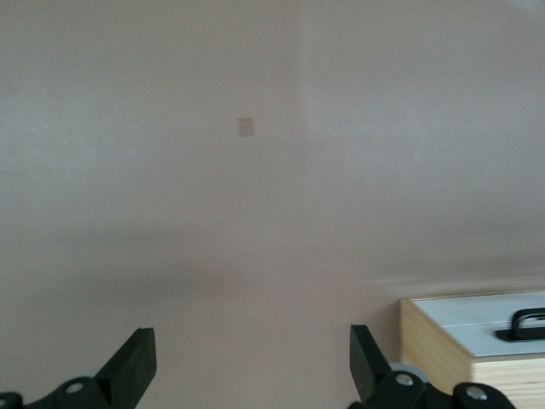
**Where in the image can you see the handle? If it isn't there, say can't see it.**
(x=517, y=324)

**Who's closer to the camera, the surface at (x=355, y=344) or the surface at (x=402, y=273)?**
The surface at (x=355, y=344)

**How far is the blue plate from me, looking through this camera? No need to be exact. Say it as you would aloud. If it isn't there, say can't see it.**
can't see it

**Measure the surface at (x=38, y=234) to the surface at (x=71, y=77), straight line. No need to be exact. Say it as you would aloud.**
Twenty-six centimetres

